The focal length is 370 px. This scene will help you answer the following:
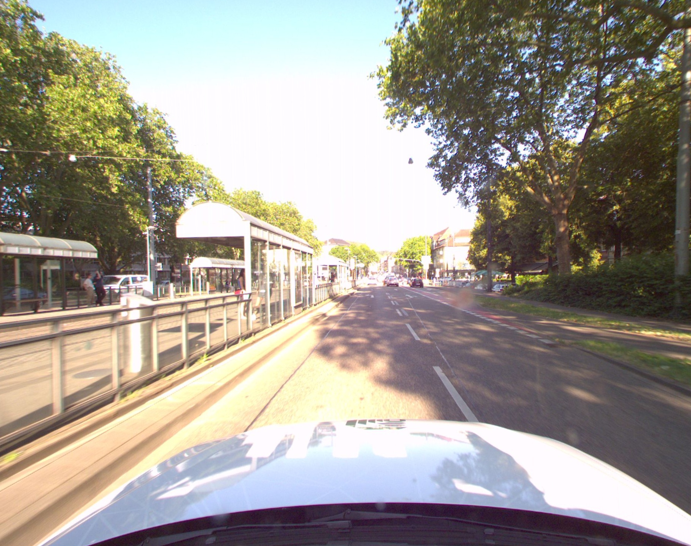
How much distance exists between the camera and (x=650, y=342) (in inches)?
293

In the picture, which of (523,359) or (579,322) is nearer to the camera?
(523,359)

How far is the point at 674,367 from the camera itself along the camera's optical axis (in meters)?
5.30

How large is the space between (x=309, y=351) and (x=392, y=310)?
9.23 meters

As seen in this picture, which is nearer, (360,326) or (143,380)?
(143,380)

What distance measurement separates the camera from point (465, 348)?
7631 mm

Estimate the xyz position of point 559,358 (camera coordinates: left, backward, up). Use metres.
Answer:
(-4.00, -6.56, -1.58)

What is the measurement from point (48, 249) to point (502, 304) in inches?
786

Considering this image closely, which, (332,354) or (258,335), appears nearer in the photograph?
(332,354)

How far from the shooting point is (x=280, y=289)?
11027 mm

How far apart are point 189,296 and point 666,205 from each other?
33735 mm

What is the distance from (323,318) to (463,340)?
6322 mm

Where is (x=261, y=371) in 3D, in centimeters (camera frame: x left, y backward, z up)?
(138, -621, -162)

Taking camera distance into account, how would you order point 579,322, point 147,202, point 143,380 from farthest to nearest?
point 147,202 → point 579,322 → point 143,380

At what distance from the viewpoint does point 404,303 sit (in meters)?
20.9

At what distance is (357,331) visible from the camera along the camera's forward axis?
10.3 m

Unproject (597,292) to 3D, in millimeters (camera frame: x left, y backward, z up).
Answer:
(-10910, -15130, -841)

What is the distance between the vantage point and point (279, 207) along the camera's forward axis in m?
78.9

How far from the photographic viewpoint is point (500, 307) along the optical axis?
17114mm

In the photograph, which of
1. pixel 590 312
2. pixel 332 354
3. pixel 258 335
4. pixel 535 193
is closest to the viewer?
pixel 332 354

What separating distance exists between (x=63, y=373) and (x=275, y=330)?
6262 mm

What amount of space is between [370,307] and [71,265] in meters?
77.9

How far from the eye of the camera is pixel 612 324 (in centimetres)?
994
